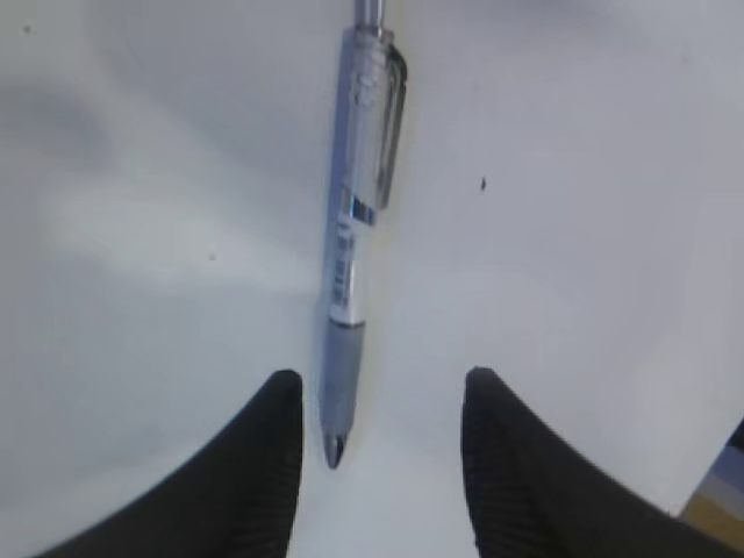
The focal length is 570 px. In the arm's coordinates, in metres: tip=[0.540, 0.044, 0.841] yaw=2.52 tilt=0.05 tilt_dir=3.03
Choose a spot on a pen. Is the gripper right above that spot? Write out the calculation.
Pen: pixel (351, 244)
Going straight down, the gripper lands at: (373, 295)
Error right in the image ≈ -0.006 m
Error up in the image ≈ 0.018 m
Image right, in the arm's axes = (cos(yaw), sin(yaw)) = (cos(2.52), sin(2.52)) = (-0.813, 0.582)
Image up, in the arm's axes = (-sin(yaw), cos(yaw)) = (-0.582, -0.813)
Move = error right × image right + error up × image up = -0.006 × (-0.813, 0.582) + 0.018 × (-0.582, -0.813) = (-0.006, -0.018) m
New position = tip + move = (0.540, 0.044) + (-0.006, -0.018) = (0.534, 0.026) m
Length of the move = √((-0.006)² + (-0.018)²) = 0.019 m
Lined up (within 0.02 m)? 0.019 < 0.02, so yes
